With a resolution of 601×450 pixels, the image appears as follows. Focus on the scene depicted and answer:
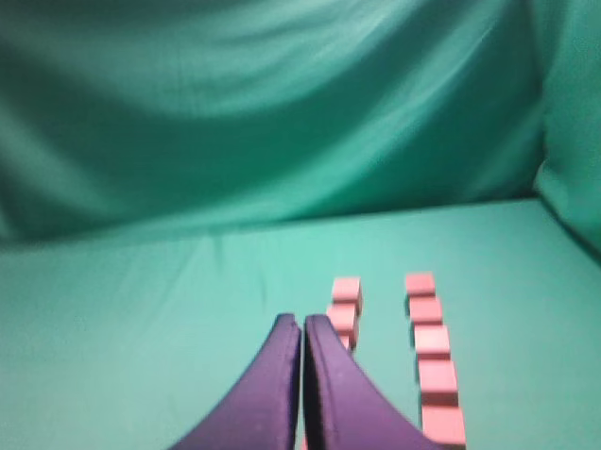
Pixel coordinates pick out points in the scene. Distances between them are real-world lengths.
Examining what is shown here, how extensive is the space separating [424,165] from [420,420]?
1.370 feet

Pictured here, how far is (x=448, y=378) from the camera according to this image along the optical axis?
0.395 meters

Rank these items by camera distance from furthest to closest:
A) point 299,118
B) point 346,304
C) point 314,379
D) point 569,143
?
point 299,118 > point 569,143 > point 346,304 > point 314,379

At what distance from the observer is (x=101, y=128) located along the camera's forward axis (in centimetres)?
76.7

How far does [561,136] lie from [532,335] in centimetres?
29.8

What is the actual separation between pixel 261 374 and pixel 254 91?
64.4cm

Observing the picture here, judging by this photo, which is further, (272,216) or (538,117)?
(272,216)

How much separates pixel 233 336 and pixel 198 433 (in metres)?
0.474

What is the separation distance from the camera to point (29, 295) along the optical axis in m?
0.712

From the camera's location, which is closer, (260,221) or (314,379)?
(314,379)

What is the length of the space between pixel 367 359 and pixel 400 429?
1.315 ft

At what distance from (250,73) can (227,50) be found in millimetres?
45

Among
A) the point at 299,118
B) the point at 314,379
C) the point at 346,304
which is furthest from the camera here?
the point at 299,118

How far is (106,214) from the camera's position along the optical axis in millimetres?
851

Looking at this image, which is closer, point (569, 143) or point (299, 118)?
point (569, 143)

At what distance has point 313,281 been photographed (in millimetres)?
590

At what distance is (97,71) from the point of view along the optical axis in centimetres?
71.5

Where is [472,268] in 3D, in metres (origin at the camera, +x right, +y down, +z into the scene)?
(0.203, 0.051, 0.553)

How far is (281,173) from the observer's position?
0.754 meters

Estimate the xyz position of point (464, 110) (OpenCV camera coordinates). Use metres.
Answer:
(0.234, -0.164, 0.660)

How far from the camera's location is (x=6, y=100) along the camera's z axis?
761mm

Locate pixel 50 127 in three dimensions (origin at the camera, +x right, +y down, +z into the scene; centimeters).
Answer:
(-41.8, -16.3, 77.9)

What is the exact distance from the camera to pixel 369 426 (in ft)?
0.236
